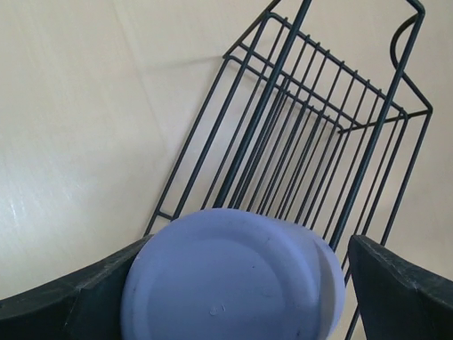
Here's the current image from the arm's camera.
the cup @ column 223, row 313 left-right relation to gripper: Left
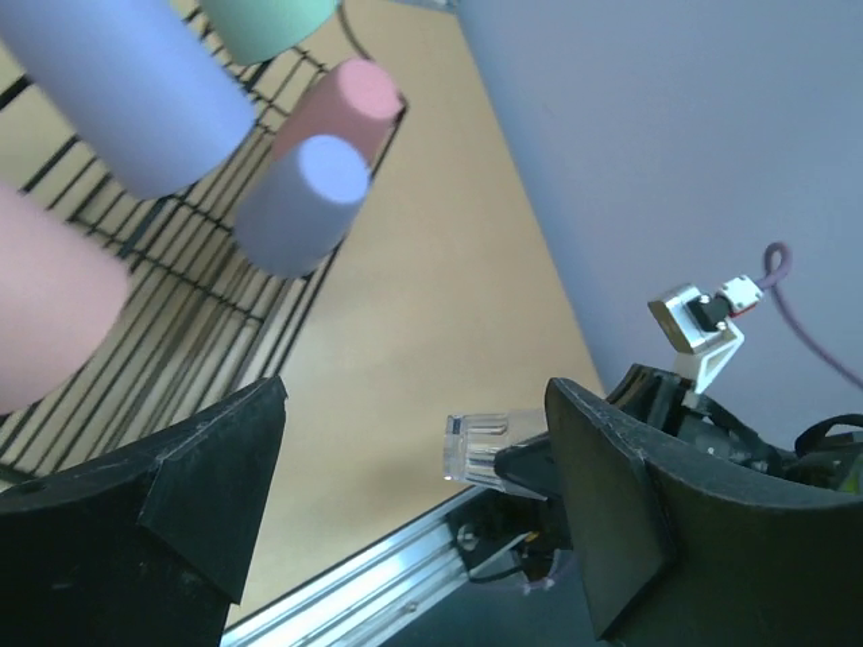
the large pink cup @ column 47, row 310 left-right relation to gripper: Left
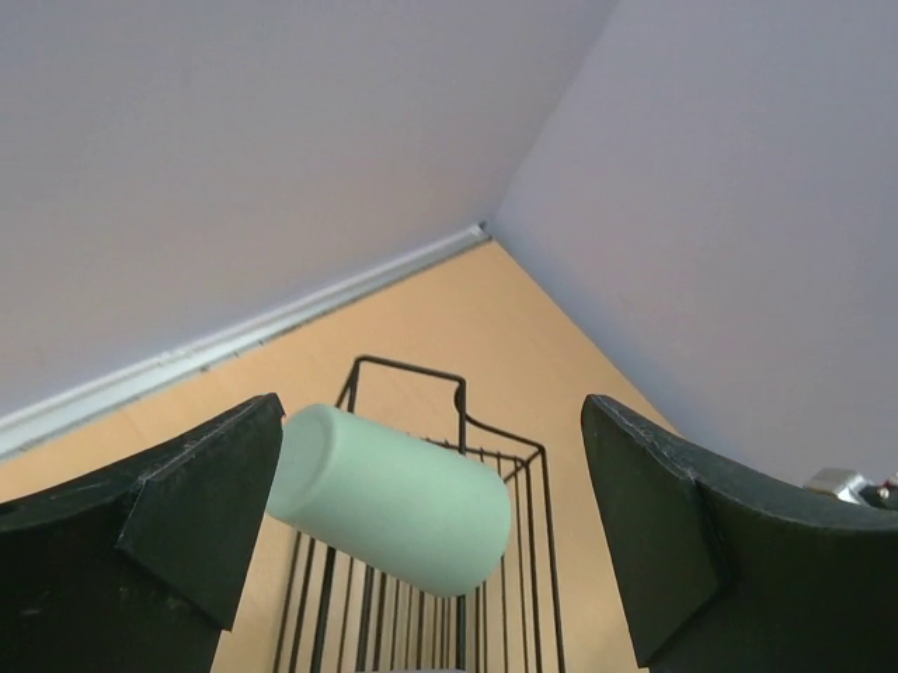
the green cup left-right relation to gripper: Left
